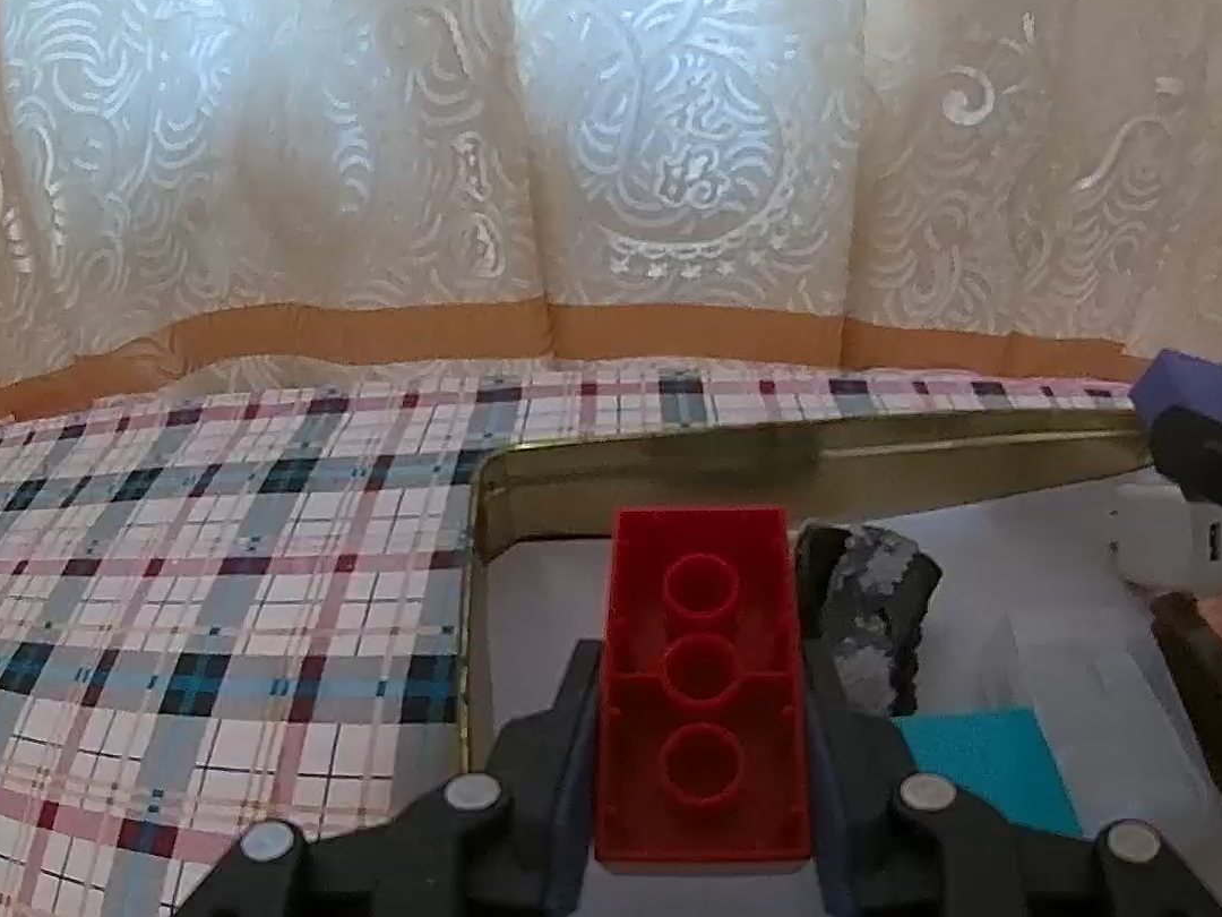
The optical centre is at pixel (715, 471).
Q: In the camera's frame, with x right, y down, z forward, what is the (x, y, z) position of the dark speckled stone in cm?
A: (4.2, 3.3, 16.7)
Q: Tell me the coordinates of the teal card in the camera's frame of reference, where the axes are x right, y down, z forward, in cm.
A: (6.2, 5.9, 12.9)
